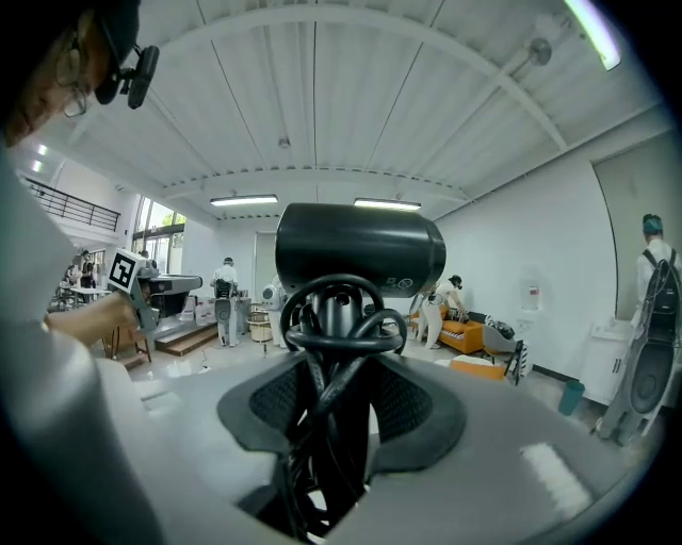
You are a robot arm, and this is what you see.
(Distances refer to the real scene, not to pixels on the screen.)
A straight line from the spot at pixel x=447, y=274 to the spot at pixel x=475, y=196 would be 173 cm long.
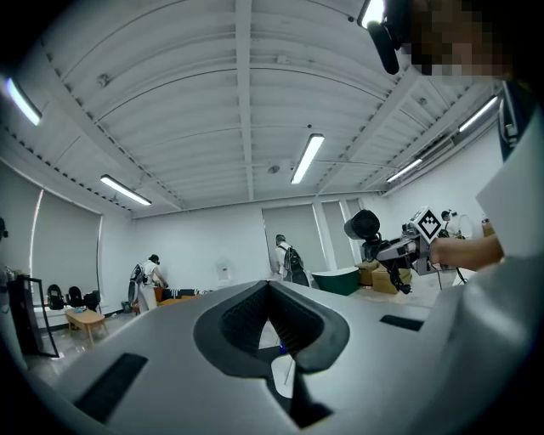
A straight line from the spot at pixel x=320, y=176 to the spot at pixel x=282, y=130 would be 186 cm long.
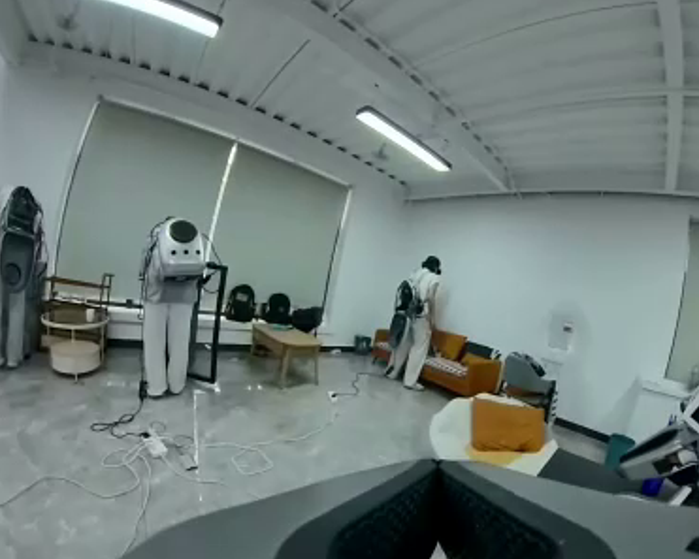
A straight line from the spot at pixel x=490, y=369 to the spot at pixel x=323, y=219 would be 318 cm long.
